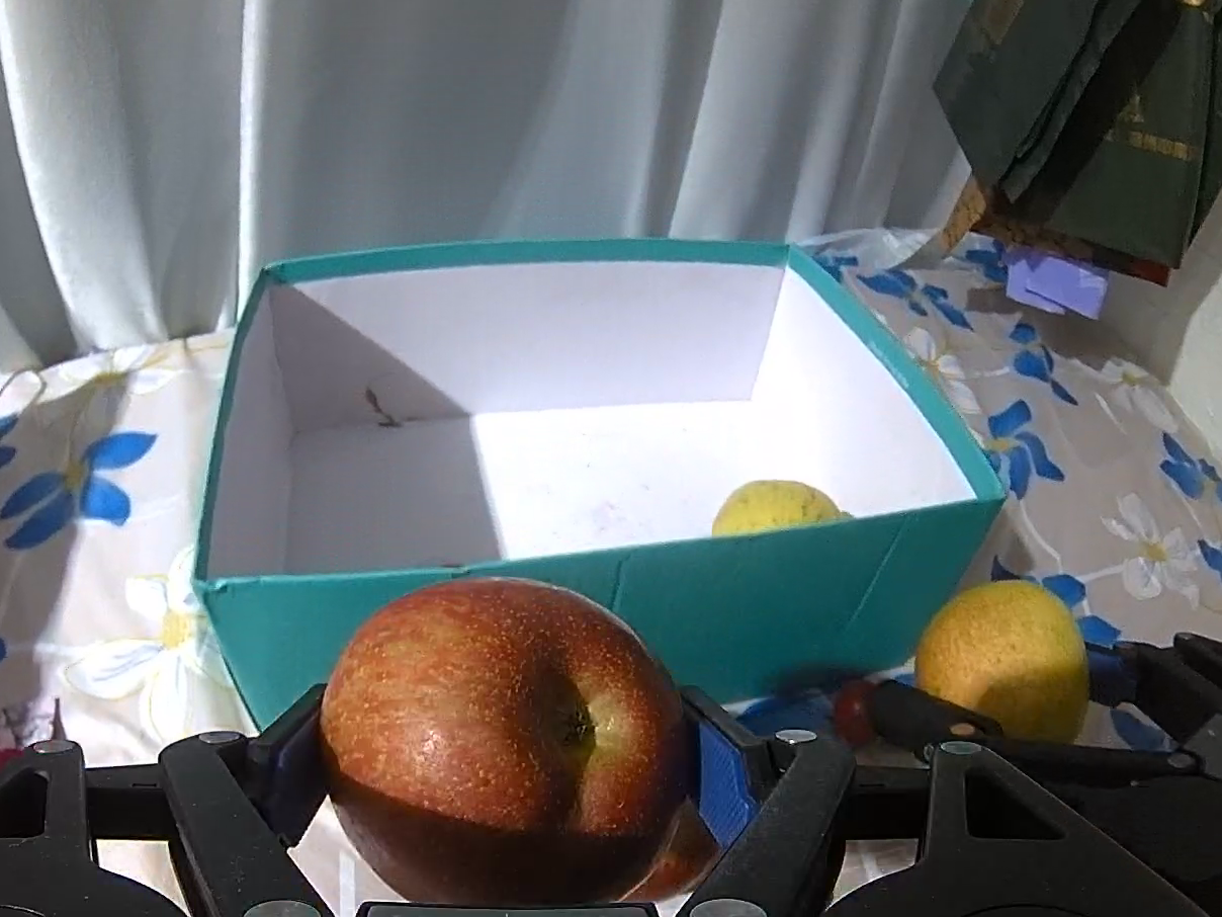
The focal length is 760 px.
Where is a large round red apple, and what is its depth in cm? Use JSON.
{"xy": [504, 741], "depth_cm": 10.5}
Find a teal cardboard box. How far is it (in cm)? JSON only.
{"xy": [554, 412], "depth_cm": 44.0}
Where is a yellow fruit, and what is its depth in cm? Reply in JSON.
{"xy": [1005, 650], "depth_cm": 17.9}
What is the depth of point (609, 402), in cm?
44.3
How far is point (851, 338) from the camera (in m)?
0.341
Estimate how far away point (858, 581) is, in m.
0.253
